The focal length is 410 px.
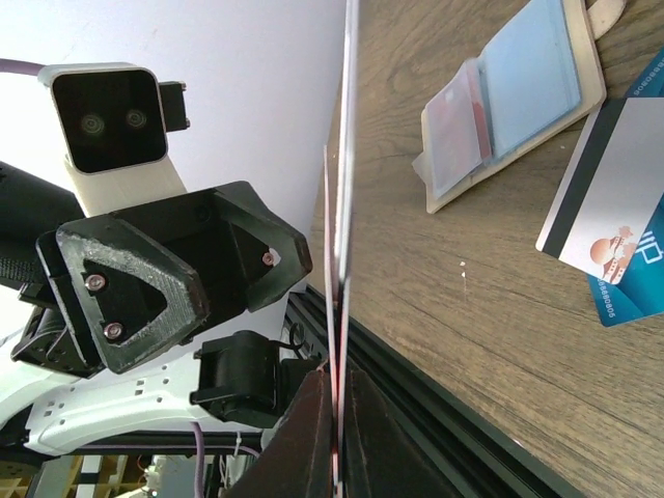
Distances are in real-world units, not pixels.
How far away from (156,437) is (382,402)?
0.751 metres

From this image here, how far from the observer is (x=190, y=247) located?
200mm

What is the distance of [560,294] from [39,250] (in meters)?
0.252

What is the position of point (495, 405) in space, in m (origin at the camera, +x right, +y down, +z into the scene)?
(0.101, 0.095, 0.245)

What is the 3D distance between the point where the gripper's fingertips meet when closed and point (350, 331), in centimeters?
38.0

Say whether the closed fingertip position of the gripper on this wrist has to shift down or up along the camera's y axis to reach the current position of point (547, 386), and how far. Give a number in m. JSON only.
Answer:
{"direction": "down", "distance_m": 0.039}

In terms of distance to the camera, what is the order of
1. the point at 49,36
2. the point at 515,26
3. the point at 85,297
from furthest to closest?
the point at 49,36 > the point at 515,26 > the point at 85,297

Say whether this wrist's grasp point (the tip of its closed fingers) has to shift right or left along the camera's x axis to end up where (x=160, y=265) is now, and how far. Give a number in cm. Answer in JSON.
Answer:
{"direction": "left", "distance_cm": 5.7}

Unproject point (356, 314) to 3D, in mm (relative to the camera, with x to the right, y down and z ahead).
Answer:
(30, 75, 461)

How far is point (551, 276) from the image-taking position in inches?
8.75

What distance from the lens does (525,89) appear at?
256 mm

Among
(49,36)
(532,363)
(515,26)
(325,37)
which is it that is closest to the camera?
(532,363)

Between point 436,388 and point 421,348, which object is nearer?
point 436,388

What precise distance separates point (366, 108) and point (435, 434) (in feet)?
1.314

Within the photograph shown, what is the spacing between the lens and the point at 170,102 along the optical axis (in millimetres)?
192

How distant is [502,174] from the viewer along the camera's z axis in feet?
0.890

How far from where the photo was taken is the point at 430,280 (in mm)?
332

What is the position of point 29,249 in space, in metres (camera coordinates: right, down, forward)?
(-0.169, 0.000, 0.225)

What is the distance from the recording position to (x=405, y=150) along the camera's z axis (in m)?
0.411

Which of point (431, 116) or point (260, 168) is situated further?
point (260, 168)

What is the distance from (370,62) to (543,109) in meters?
0.356

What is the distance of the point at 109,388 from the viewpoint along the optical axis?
0.412m

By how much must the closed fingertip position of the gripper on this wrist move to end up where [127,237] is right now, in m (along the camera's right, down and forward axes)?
(-0.077, -0.039, 0.055)

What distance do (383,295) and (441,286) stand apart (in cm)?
9.6

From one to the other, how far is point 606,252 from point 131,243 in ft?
0.695

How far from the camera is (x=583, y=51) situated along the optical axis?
8.80 inches

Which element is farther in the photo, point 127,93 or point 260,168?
point 260,168
